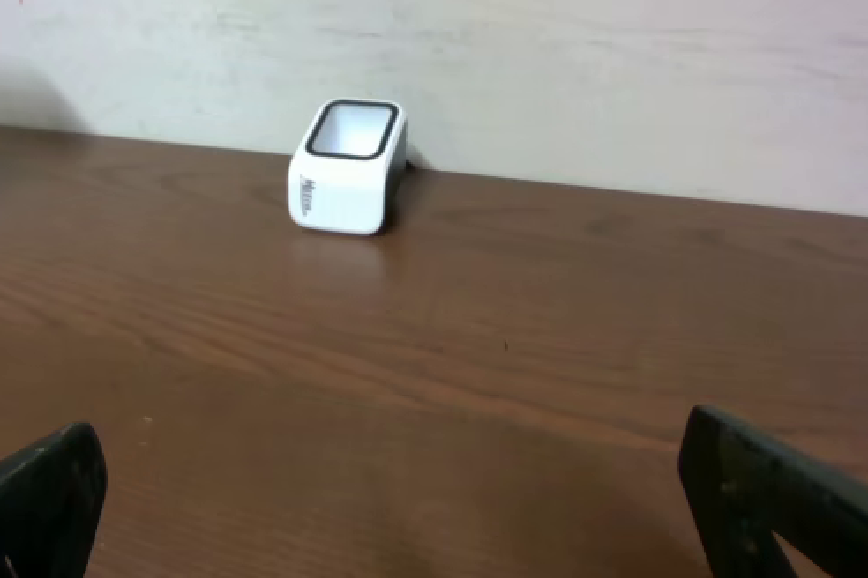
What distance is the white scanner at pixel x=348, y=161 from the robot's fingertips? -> It measures 40.3cm.
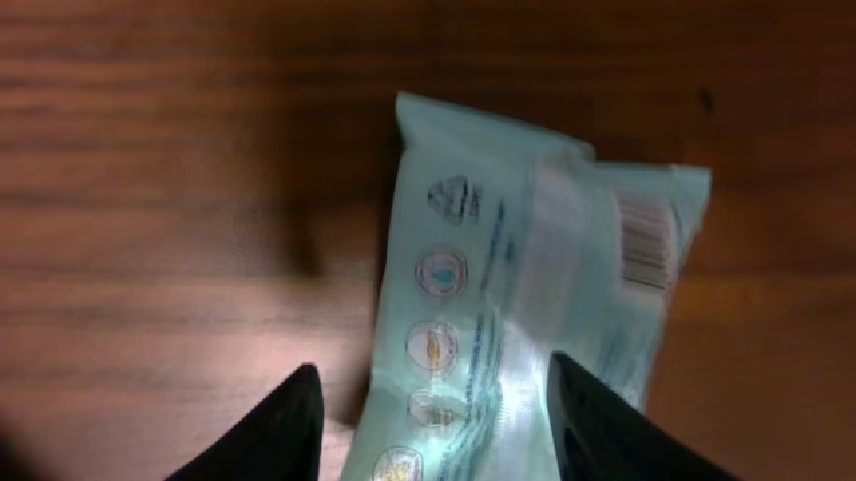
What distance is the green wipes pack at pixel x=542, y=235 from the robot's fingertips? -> It measures 4.9cm.
